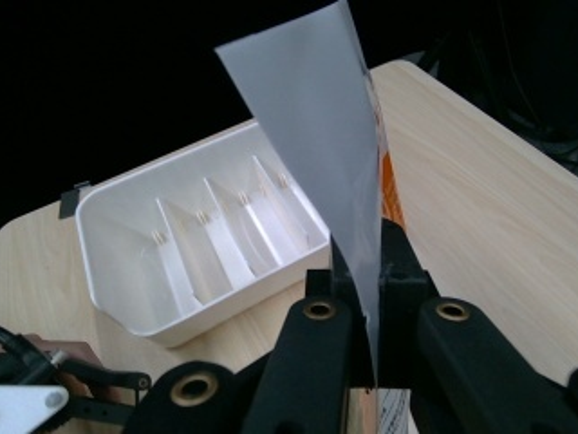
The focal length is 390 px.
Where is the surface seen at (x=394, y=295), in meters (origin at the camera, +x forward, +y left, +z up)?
(0.075, -0.021, -0.015)

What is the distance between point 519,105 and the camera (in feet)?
4.379

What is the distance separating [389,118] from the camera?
51.6 cm

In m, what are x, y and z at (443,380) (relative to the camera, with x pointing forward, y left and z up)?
(0.058, -0.024, -0.025)

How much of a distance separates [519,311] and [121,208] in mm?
381

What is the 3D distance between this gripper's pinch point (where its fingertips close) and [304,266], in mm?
248

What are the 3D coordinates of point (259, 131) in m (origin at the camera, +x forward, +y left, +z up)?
(0.406, 0.029, 0.088)

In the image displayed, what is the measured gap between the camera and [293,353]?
0.199 ft

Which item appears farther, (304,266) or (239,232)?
(239,232)

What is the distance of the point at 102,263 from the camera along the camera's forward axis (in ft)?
1.156

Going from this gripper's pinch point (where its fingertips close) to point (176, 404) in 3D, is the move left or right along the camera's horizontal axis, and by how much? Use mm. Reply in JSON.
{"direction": "left", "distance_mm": 34}

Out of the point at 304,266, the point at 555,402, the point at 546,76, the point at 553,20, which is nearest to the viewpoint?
the point at 555,402

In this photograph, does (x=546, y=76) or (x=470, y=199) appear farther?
(x=546, y=76)

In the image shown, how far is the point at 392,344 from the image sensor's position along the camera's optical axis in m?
0.077

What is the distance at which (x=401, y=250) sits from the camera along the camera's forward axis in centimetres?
8.7

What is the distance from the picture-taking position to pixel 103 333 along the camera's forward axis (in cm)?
39.0

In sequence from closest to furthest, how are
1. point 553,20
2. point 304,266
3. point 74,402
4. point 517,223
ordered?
point 74,402 < point 304,266 < point 517,223 < point 553,20

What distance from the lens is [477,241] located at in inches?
14.92

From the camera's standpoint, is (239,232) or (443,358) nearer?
(443,358)

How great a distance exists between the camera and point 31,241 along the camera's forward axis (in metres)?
0.480

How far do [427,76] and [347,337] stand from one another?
0.577m

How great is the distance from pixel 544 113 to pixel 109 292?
1.462 metres

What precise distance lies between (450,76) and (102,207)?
4.596ft

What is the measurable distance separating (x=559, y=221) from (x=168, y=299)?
0.401 meters

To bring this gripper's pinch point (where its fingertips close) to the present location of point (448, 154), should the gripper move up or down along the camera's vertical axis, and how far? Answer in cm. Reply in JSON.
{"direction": "up", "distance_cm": 8.2}

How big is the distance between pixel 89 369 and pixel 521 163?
0.457m

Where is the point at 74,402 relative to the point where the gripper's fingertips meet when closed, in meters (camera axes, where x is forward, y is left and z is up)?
(0.130, 0.144, -0.103)
